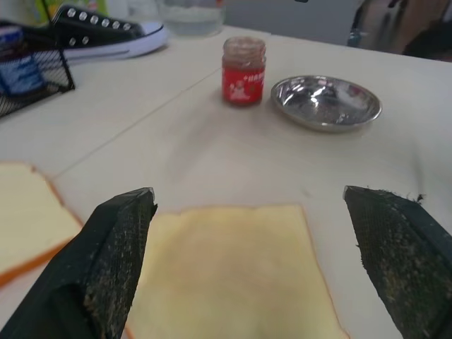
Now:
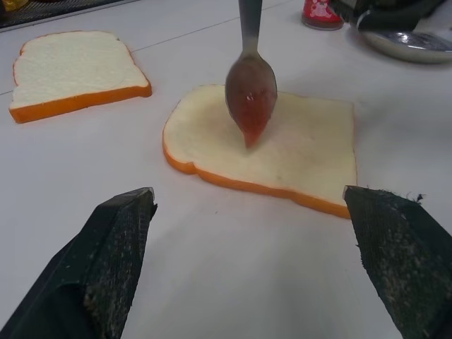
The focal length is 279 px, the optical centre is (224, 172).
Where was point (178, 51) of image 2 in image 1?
[106, 168]
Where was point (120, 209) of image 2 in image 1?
on the gripper
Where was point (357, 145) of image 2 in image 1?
[316, 250]
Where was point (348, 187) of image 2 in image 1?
on the gripper
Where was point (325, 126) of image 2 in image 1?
[284, 245]
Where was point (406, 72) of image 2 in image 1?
[330, 144]
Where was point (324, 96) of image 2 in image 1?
[269, 194]
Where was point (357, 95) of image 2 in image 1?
[298, 185]
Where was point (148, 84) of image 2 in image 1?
hidden
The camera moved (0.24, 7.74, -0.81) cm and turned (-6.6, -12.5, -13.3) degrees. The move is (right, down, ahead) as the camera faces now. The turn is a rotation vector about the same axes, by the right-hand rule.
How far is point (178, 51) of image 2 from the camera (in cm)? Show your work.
Same point in image 1: (106, 168)
Lens distortion: small
With the camera's turn undone = (106, 168) rotated by (6.6, 12.5, 13.3) degrees = (179, 118)
Shift in y = 118 - 51 = 67 px
Pixels from centre = 118 - 172 = -54 px
Depth = (focal length * move down - pixels from centre * move ahead) / shift = (279 * 7.74 - (-54) * (-0.81)) / 67 = (2159.46 - 43.74) / 67 = 2115.72 / 67 = 31.6 cm
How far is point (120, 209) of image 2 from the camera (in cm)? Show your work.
Same point in image 1: it moves with the camera, so can't triangulate
Depth: about 7.4 cm
